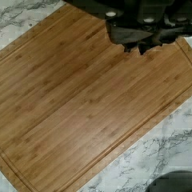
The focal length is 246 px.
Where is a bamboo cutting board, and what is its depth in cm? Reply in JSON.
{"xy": [79, 99], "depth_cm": 46.3}
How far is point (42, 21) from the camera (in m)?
0.491
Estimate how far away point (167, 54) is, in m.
0.479
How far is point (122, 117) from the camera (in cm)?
45.8
